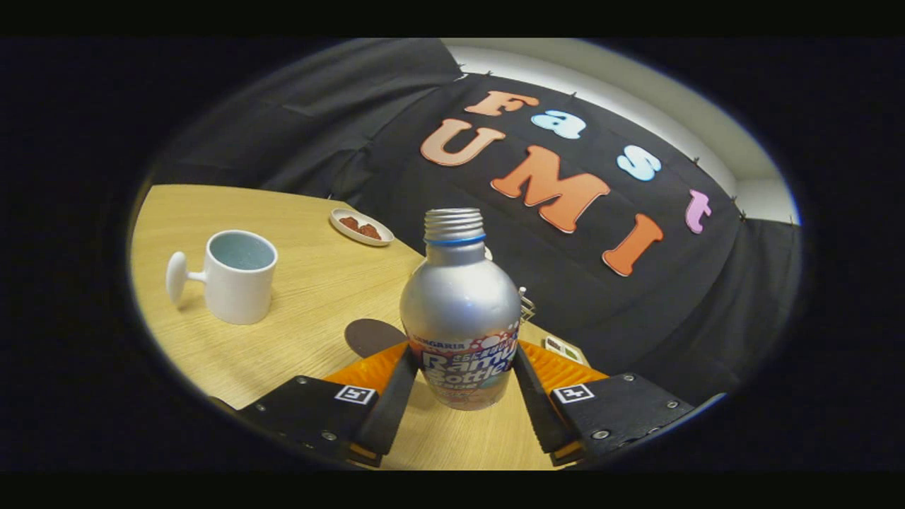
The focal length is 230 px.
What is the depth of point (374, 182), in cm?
83.6
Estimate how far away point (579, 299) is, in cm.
72.3
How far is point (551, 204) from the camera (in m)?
0.694
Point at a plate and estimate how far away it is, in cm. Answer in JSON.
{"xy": [341, 213], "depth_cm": 56.4}
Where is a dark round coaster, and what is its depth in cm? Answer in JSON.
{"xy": [372, 334], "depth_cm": 27.7}
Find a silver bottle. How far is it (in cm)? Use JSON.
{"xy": [460, 306], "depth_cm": 9.8}
